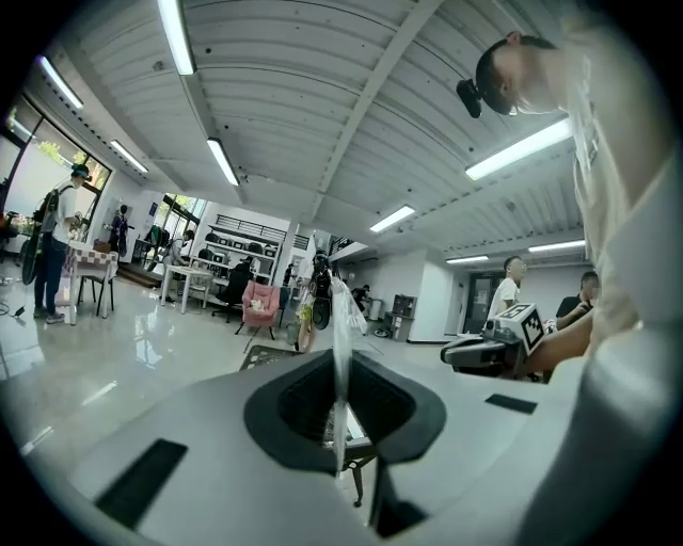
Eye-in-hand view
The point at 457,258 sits 3628 mm from the camera.
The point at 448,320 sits 4611 mm from the camera.
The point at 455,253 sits 4229 mm from the camera.
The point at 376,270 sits 6029 mm from the camera.
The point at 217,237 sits 3227 mm from the camera.
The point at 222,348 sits 1702 mm from the camera.
